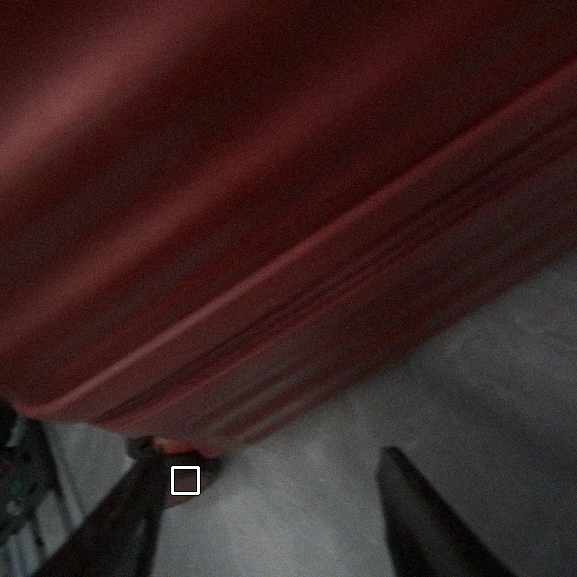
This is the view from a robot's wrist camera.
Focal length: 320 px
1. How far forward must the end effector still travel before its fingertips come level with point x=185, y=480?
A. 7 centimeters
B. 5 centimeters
A.
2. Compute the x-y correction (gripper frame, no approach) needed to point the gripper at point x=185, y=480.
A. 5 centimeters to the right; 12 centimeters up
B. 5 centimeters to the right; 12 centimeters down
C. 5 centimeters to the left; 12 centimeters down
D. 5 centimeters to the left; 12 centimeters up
C.
